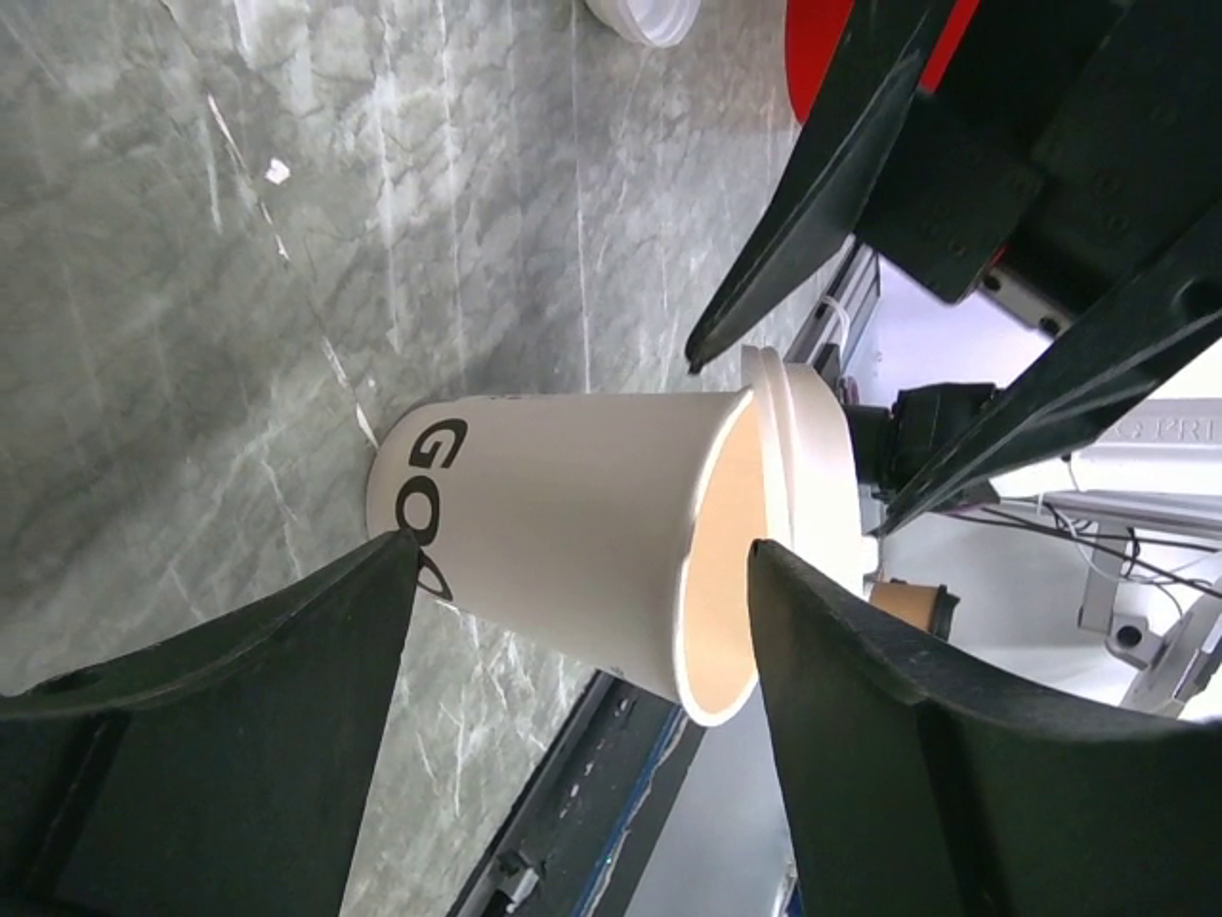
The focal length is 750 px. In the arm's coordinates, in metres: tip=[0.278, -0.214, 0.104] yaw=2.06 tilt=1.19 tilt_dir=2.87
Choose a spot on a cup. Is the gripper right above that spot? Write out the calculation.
Cup: pixel (592, 524)
Where the gripper would land: (277, 500)
Error right in the picture ≈ 0.021 m
Error up in the picture ≈ 0.000 m
Picture right, in the arm's axes = (cos(yaw), sin(yaw)) = (cos(2.06), sin(2.06)) = (-0.470, 0.883)
Picture up, in the arm's axes = (-sin(yaw), cos(yaw)) = (-0.883, -0.470)
Move = error right × picture right + error up × picture up = 0.021 × (-0.470, 0.883) + 0.000 × (-0.883, -0.470) = (-0.010, 0.019) m
Goal = tip + move = (0.278, -0.214) + (-0.010, 0.019) = (0.268, -0.195) m
Distance to move = √((-0.010)² + 0.019²) = 0.021 m
Lined up (within 0.02 m)? 0.021 ≥ 0.02, so no
